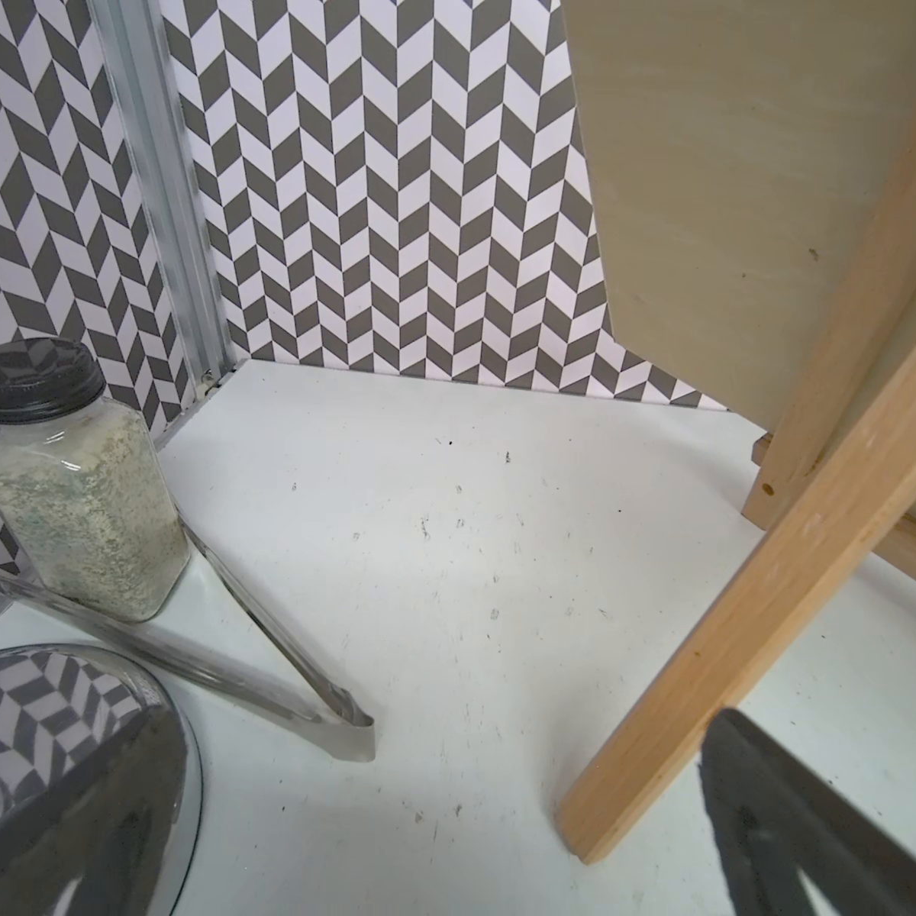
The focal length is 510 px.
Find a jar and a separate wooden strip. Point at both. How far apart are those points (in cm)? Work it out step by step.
Jar: pixel (66, 466), depth: about 22.3 cm
Separate wooden strip: pixel (753, 612), depth: about 13.9 cm
Difference across the image: about 24.3 cm
Depth difference = 22.3 - 13.9 = 8.4 cm
Total distance = sqrt(difference across the image^2 + depth difference^2) = sqrt(24.3^2 + 8.4^2) = 25.7 cm
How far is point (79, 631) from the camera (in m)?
0.281
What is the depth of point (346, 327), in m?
0.518
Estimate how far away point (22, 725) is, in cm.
22.0
